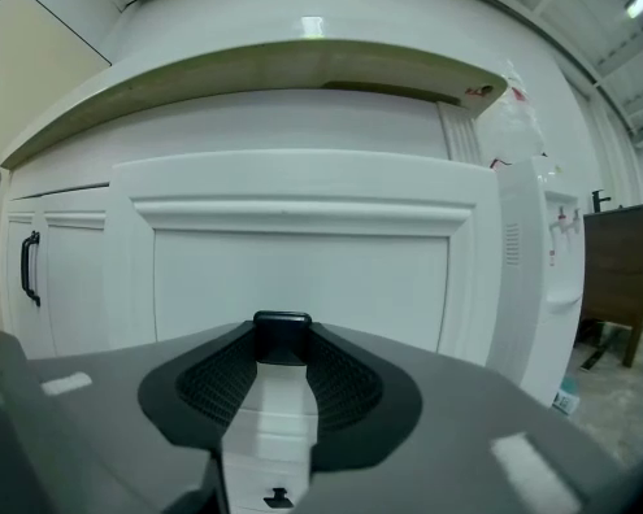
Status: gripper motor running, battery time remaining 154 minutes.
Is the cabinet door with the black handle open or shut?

The door with the black handle looks shut.

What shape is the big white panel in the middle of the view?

It is roughly rectangular, with a raised frame around a flat centre.

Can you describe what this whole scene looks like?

The camera looks past a dark gripper at a run of white cabinetry with framed panels, beneath a counter or ledge seen from below. A white water dispenser stands to the right, with a dark brown piece of furniture beyond it. A black handle is on a cabinet door at the left.

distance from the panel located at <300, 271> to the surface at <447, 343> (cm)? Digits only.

12.9

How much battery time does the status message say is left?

The status message says 154 minutes of battery time remain.

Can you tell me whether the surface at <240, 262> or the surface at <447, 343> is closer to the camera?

surface at <240, 262>

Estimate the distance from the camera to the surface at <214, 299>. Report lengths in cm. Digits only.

12.2

